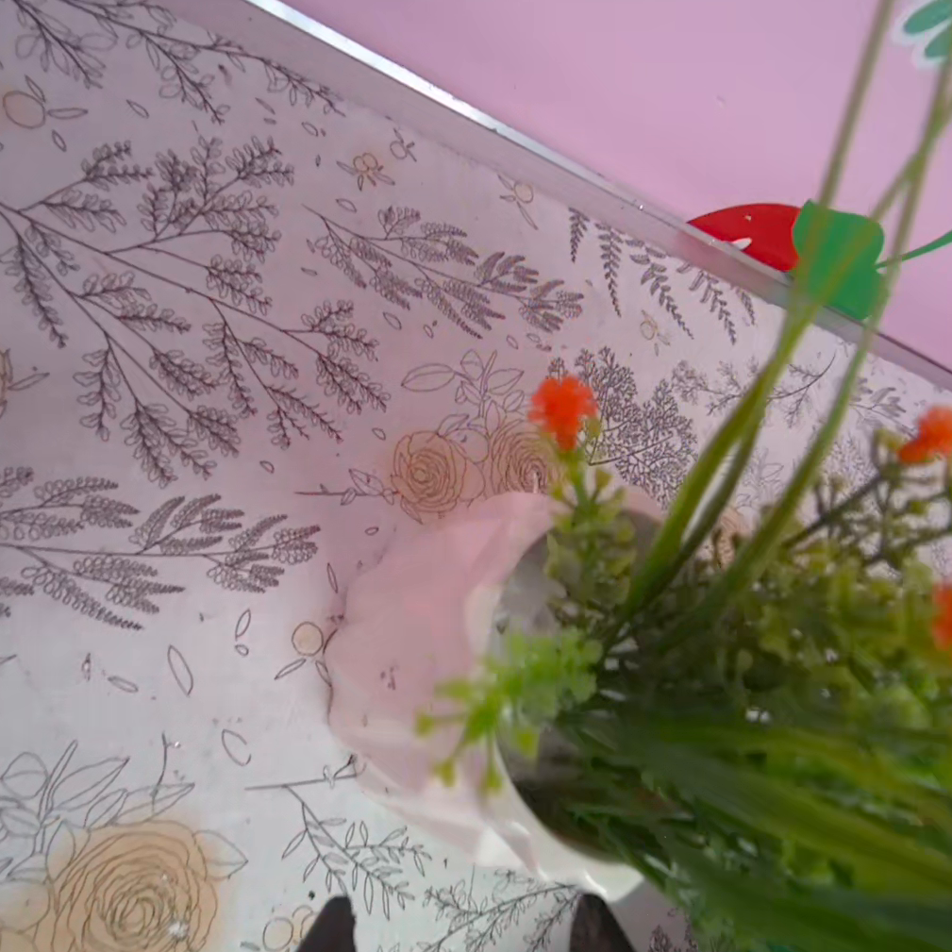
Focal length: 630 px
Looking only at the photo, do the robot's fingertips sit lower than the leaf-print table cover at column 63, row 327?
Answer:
yes
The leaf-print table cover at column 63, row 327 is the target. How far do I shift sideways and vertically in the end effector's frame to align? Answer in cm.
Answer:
11cm left, 6cm up
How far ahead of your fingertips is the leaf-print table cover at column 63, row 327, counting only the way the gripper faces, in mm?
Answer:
108mm
